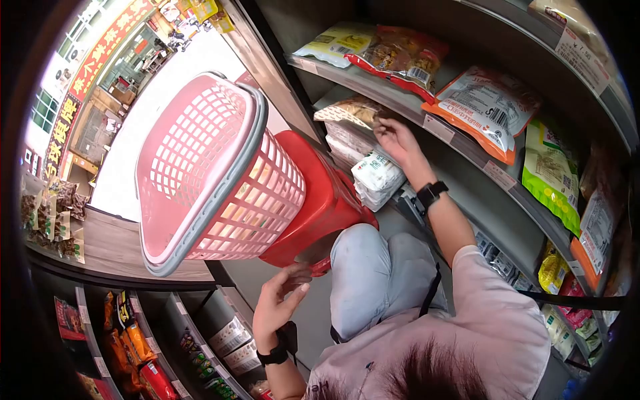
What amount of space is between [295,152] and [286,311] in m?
0.368

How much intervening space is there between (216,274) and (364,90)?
3.397ft

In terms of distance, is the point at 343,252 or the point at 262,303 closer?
the point at 262,303

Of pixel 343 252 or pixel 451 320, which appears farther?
pixel 343 252

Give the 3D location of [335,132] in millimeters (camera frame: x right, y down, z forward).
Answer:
(10, -220, 686)

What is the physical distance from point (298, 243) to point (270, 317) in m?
0.241

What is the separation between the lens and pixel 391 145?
1.264 feet

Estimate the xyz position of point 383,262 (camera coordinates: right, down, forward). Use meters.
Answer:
(0.134, 0.174, 0.505)

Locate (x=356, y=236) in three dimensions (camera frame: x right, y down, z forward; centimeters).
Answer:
(6.3, 10.3, 52.0)

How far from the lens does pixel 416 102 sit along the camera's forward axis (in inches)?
11.87

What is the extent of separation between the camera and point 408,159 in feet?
1.190

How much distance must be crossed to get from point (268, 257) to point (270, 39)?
21.32 inches

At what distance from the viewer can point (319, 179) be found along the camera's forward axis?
0.456 m

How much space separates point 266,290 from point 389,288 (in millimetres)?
357

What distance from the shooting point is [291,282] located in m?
0.330

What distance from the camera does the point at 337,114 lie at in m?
0.416

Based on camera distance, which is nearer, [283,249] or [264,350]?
[264,350]

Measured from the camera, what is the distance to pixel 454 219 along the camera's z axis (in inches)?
12.19

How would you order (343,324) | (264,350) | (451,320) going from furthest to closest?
1. (343,324)
2. (264,350)
3. (451,320)

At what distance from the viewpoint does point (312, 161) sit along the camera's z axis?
0.473 m

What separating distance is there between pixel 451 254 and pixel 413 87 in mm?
294

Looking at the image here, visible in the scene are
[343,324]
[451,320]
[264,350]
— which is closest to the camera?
[451,320]

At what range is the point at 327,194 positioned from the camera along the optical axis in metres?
0.437
